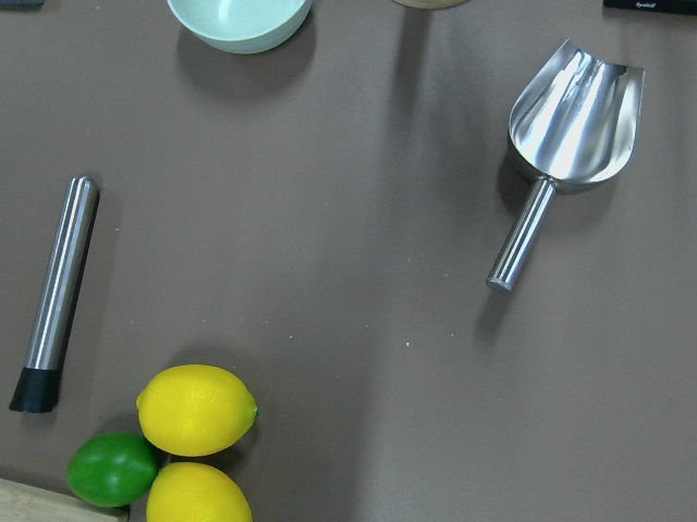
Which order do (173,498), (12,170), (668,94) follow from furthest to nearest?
(12,170), (668,94), (173,498)

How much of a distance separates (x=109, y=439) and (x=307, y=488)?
0.157 m

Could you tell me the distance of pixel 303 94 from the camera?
464mm

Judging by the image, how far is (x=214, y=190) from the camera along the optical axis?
0.454 m

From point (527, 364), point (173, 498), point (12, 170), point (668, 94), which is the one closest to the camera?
point (173, 498)

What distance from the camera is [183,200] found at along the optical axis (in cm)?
45.5

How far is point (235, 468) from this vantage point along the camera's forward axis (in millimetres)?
407

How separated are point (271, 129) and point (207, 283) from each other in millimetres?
151

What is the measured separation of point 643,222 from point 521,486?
0.768ft

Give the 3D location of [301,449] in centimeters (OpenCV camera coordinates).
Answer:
(-3.9, 15.3, 40.5)

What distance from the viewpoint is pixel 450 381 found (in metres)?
0.404

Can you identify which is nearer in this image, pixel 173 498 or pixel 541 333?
pixel 173 498

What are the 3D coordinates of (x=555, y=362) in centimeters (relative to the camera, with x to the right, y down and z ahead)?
(16.3, 8.2, 40.0)

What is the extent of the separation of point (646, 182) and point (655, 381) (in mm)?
162

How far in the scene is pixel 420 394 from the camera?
1.328 feet

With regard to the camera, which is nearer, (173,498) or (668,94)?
(173,498)

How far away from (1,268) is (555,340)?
0.490 m

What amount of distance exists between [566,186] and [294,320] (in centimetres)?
24.2

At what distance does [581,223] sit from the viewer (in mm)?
418

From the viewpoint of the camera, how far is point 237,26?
0.478m

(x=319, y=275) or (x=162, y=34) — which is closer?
(x=319, y=275)

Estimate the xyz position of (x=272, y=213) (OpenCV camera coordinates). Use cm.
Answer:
(-6.8, -4.0, 44.5)

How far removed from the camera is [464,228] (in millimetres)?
426
